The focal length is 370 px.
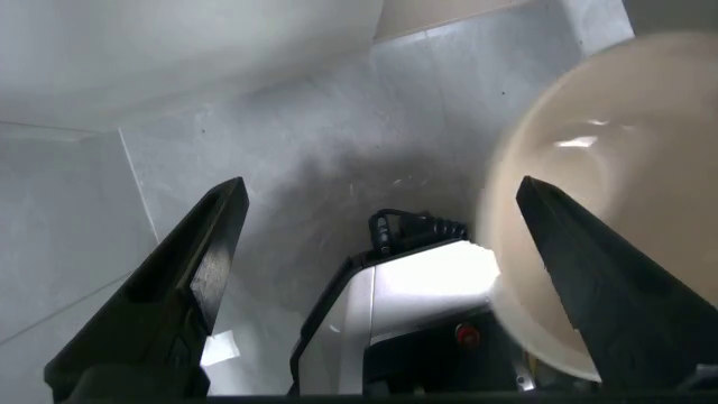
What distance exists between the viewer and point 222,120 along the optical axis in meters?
0.588

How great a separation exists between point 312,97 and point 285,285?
0.335 meters

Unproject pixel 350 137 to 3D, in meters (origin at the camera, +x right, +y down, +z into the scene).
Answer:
(-0.013, -0.115, 0.605)

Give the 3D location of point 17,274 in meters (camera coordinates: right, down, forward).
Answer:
(-0.347, 0.069, 0.367)

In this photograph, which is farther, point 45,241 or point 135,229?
point 135,229

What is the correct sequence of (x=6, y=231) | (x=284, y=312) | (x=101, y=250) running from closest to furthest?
(x=6, y=231), (x=101, y=250), (x=284, y=312)

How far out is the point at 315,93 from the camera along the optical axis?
1.919ft

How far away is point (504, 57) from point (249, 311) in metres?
0.626

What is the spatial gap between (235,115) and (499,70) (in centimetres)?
43.8

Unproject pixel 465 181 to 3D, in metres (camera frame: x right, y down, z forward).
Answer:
(0.186, -0.045, 0.637)

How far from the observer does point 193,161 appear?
1.964ft

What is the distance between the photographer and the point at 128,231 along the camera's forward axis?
0.576m

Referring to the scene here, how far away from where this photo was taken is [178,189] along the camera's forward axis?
1.996 ft

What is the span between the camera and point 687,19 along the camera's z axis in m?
0.442

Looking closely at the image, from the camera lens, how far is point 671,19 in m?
0.460

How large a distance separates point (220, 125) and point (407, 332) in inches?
16.81

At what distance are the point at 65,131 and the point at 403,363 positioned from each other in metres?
0.522

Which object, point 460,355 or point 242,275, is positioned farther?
point 242,275

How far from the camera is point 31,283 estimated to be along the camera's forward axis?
381 millimetres

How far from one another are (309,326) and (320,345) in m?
0.028

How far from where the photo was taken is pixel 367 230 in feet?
2.119

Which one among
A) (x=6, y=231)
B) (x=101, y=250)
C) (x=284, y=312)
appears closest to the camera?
(x=6, y=231)
